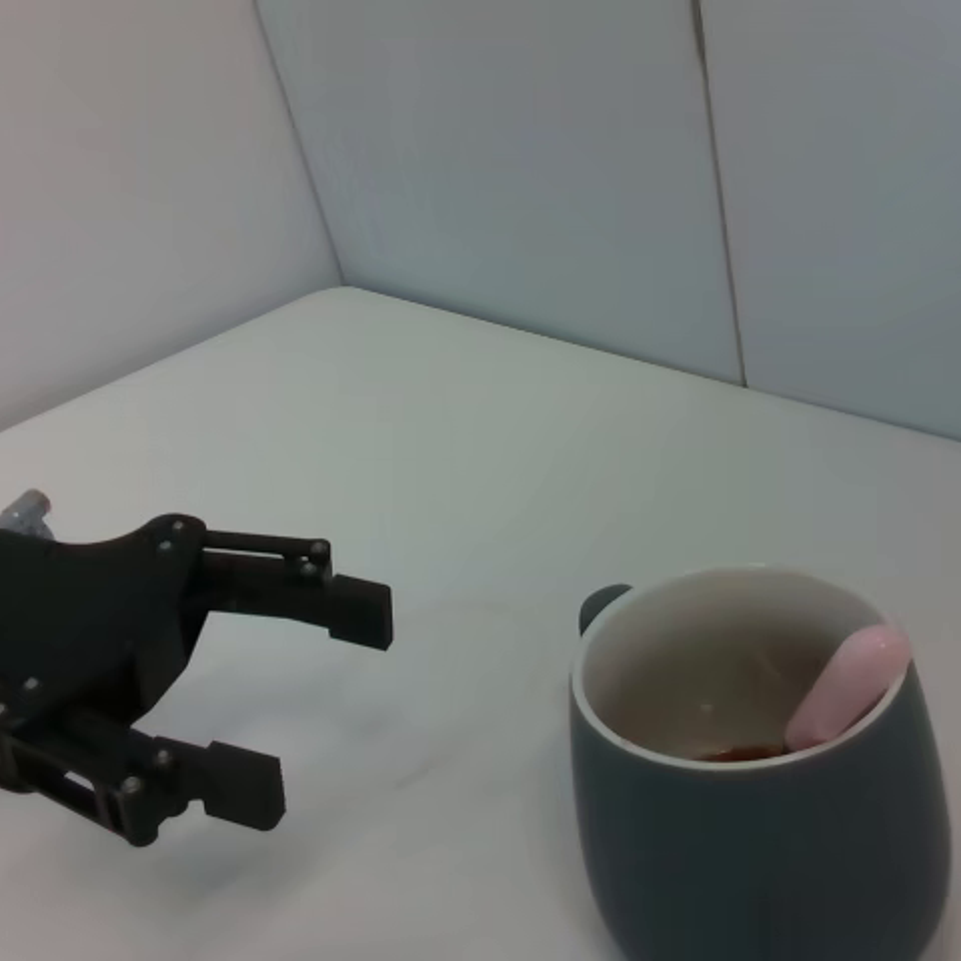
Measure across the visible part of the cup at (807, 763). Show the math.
Actual span ≈ 8.7 cm
Edge pixels: (573, 763), (939, 763)
Span in the image = 939 - 573 = 366 px
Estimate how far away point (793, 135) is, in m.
0.490
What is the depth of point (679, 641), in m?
0.325
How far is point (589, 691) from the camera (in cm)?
29.8
